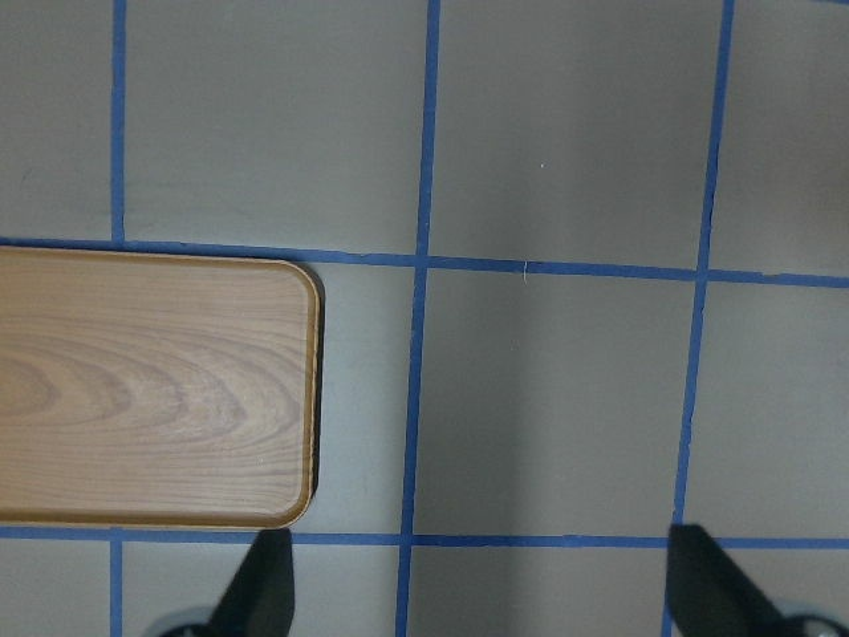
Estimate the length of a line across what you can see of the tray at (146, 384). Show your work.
Physical size ≈ 22.7 cm
Opposite edges: (154, 526), (162, 254)
Apparent size = √((162 − 154)² + (526 − 254)²) = 272 px
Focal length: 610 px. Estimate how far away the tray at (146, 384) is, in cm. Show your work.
Depth = focal length × physical size ÷ apparent size = 610 × 22.7 ÷ 272 = 50.9 cm
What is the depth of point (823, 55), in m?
0.52
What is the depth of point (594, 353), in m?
0.53
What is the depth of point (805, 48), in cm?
51.7
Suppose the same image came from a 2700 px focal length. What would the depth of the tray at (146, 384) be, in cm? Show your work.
Depth = focal length × physical size ÷ apparent size = 2700 × 22.7 ÷ 272 = 225.3 cm
